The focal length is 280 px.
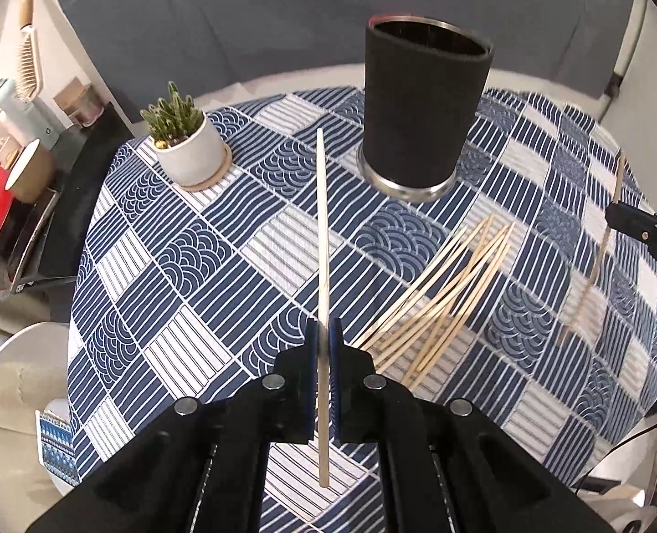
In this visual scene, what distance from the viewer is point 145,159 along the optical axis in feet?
1.114

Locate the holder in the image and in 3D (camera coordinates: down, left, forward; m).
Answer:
[422,112], at (-0.118, -0.074, 0.185)

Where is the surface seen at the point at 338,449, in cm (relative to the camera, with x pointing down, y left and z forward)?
(14.7, -0.9, 19.1)

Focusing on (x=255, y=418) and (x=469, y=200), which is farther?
(x=469, y=200)

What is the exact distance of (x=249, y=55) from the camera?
0.345m

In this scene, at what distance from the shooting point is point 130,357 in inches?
8.93

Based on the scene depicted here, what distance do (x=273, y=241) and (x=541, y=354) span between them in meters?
0.289

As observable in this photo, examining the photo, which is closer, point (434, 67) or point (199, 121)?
point (434, 67)

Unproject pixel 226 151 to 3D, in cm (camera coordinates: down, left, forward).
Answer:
(-14.1, 12.5, 30.8)

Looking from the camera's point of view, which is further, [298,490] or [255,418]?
[298,490]

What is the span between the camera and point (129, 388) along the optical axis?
21.3cm

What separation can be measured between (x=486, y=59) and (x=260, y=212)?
256mm

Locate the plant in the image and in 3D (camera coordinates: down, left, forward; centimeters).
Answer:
(185, 144), at (-12.3, 14.4, 23.8)

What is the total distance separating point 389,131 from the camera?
220 millimetres

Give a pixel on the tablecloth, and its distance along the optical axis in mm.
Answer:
[231, 253], 266 mm

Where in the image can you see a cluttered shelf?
(7, 153)

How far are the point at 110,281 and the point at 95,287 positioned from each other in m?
0.030

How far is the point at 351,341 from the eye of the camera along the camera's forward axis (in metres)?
0.227

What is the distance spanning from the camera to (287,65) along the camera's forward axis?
14.91 inches

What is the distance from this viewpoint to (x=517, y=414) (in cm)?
18.5

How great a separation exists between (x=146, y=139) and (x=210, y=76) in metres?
0.152
